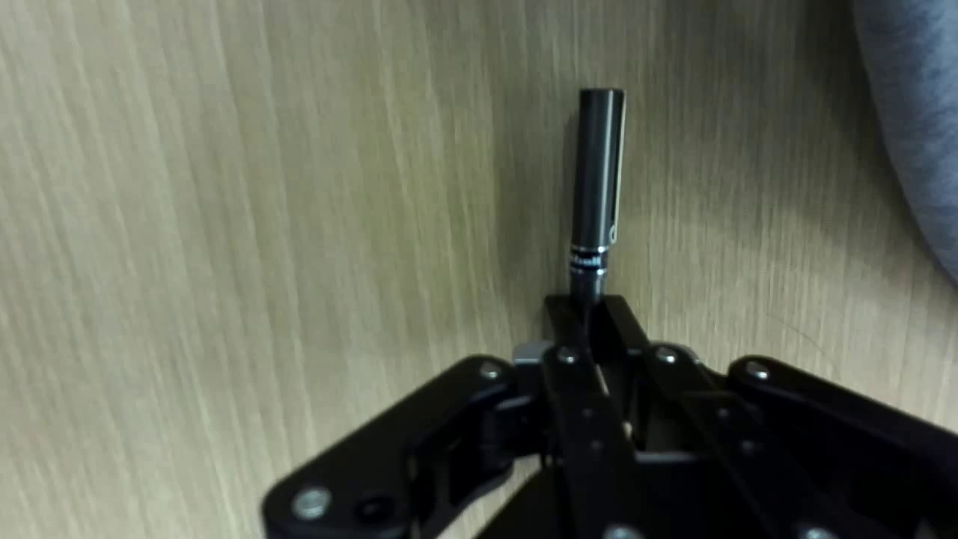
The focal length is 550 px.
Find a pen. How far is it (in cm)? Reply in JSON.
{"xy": [598, 180], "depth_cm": 14.3}
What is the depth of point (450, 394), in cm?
11.1
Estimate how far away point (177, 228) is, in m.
0.161
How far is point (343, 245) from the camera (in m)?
0.164
